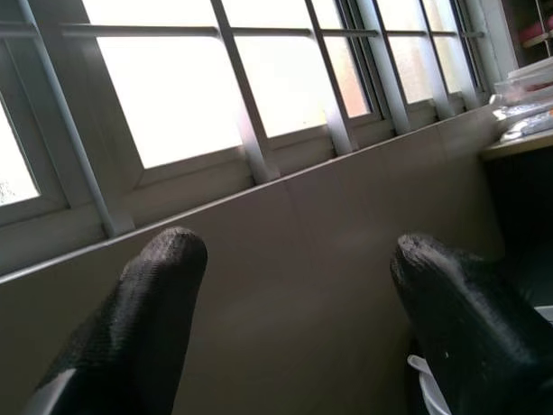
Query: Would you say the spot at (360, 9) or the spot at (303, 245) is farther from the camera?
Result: the spot at (360, 9)
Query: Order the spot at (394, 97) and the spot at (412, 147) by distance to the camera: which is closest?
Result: the spot at (412, 147)
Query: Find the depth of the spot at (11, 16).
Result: 32 cm
